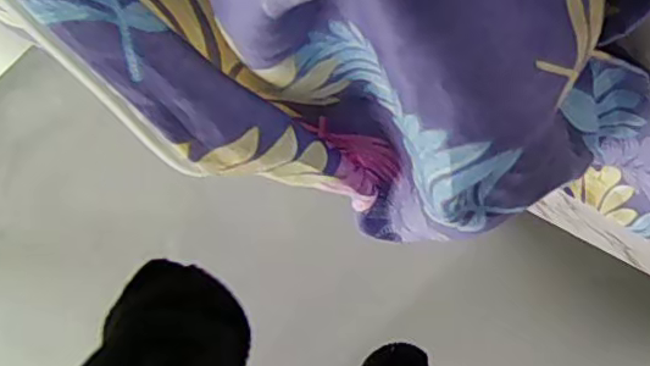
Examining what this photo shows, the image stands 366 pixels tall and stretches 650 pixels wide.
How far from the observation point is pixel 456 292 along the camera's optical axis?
562mm

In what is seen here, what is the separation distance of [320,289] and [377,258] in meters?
0.06

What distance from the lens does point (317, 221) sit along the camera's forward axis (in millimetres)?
642

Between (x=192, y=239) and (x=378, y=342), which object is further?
(x=192, y=239)

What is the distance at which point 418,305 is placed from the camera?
1.865ft

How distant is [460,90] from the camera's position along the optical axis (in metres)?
0.14

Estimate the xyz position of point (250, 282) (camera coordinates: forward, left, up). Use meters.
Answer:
(0.635, 0.062, -0.090)

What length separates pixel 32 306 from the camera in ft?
2.37

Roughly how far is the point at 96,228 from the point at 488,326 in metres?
0.42

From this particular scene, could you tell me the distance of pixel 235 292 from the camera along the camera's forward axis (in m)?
0.64

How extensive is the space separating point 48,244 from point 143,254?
0.398 ft

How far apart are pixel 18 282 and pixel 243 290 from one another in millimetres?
251

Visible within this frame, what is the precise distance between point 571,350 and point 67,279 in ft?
1.60

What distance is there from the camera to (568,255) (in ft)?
1.76

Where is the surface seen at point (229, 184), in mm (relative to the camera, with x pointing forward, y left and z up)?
(700, 88, -2)

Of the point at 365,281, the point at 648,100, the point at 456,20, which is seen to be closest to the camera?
the point at 456,20

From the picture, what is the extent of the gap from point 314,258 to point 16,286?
314 millimetres

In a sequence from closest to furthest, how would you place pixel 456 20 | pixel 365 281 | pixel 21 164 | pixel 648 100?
pixel 456 20 < pixel 648 100 < pixel 365 281 < pixel 21 164

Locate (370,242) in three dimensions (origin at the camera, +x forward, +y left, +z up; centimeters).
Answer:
(61.2, -4.3, -5.4)

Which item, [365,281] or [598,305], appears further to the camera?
[365,281]

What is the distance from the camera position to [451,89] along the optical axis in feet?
0.45

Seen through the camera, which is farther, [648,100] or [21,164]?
[21,164]

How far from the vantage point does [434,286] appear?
0.57 metres
